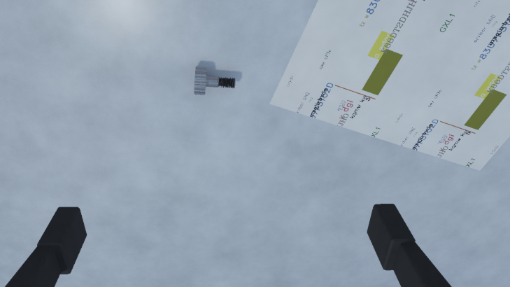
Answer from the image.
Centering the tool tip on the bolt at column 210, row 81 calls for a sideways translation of 0.7 in to the left.
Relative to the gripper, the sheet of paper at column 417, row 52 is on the right.
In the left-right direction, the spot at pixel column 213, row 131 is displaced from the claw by 0.7 in to the left.
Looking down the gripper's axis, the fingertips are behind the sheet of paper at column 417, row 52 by 11.0 in.
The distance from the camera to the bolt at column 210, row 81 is 14.6 in.
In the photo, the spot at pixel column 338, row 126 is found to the right of the gripper.
